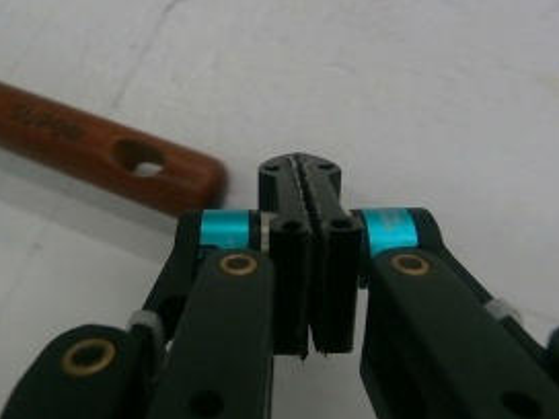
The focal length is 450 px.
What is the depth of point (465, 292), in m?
0.06
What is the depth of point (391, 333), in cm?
6.3
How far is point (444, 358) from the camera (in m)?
0.05
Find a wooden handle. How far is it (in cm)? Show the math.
Position in the image: (112, 155)
Endpoints: (12, 150), (33, 94)
Apparent size = sqrt((33 - 12)^2 + (150 - 94)^2) = 60 px
Physical size: about 1.7 cm
Depth = focal length * physical size / apparent size = 450 * 1.7 / 60 = 12.8 cm
